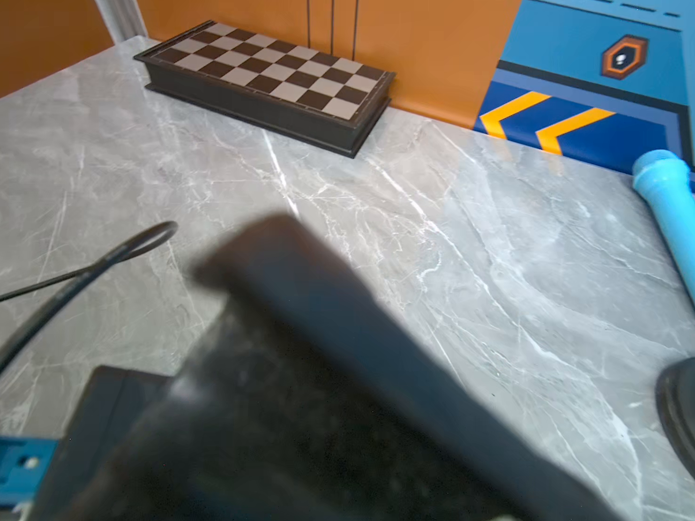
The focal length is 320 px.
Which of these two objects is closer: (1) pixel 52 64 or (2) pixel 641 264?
(2) pixel 641 264

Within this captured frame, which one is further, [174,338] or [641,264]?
[641,264]

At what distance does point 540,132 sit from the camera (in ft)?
1.48

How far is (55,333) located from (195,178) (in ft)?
0.59

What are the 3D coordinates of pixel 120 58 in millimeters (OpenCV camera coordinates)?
(-346, -288, 490)

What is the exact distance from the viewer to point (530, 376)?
0.802 ft

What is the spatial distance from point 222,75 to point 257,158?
125 mm

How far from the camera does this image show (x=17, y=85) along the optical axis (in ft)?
1.50

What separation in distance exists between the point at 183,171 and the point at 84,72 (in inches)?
10.63

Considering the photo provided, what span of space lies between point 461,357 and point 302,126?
30.5cm

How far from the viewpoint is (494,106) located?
1.473 ft

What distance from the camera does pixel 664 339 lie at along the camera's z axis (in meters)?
0.27

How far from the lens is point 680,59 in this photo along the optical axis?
34.4cm

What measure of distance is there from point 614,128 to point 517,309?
1.074ft

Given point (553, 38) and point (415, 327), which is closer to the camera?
point (415, 327)

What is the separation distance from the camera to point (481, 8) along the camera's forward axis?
1.238 ft

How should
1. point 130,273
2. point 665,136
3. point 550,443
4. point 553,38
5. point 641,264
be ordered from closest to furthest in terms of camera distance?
1. point 550,443
2. point 130,273
3. point 641,264
4. point 553,38
5. point 665,136

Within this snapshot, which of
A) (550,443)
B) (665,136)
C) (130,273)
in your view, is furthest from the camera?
(665,136)

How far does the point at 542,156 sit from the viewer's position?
42.3cm

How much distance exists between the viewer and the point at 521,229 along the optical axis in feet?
1.11

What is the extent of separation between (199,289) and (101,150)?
22.7 cm

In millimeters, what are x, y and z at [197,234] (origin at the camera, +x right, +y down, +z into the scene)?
(-142, -24, 306)

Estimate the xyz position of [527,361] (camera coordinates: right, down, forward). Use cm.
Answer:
(14.6, 7.6, 25.1)
